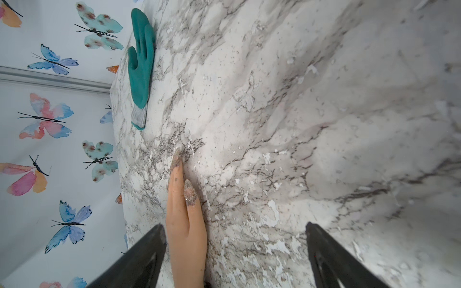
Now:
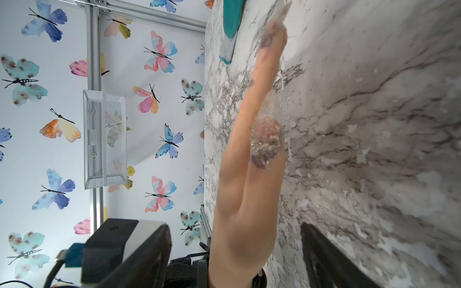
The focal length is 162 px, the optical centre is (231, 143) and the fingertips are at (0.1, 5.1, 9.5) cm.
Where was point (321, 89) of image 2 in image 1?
[217, 156]
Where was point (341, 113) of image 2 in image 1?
[230, 172]
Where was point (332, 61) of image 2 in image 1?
[218, 139]
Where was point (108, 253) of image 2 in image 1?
out of view
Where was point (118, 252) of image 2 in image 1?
out of view
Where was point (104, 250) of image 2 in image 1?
out of view
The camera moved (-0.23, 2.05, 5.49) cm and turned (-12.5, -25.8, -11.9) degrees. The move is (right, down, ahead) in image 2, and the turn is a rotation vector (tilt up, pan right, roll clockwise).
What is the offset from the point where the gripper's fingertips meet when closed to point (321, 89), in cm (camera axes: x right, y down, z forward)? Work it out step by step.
Same point in image 1: (217, 156)
Lens distortion: small, but non-square pixels can throw off triangulation
Depth by eye ≈ 14.1 cm
Right of the camera ≈ 7.8 cm
Down from the camera ≈ -4.4 cm
From the fingertips = (right, down, depth) - fingertips = (7.8, -4.4, 14.1) - (0.1, 5.1, 9.5) = (7.7, -9.5, 4.6) cm
Between the fingers? no
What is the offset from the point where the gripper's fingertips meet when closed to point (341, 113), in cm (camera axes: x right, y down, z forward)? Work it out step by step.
Same point in image 1: (230, 172)
Lens distortion: small
Corrected for the turn = (230, 172) rotated by (12.5, 25.8, 11.9) degrees = (304, 144)
Shift in x = 304 - 341 = -37 px
Pixels from centre = 304 - 231 = 73 px
Depth = (focal length × move right - pixels from centre × move ahead) / shift = (162 × (-0.23) - 73 × 5.49) / (-37) = (-37.26 - 400.77) / (-37) = -438.03 / (-37) = 11.8 cm
Right of the camera ≈ 8.1 cm
Down from the camera ≈ -2.0 cm
From the fingertips = (right, down, depth) - fingertips = (8.1, -2.0, 11.8) - (0.1, 5.1, 9.5) = (8.0, -7.1, 2.3) cm
Between the fingers? no
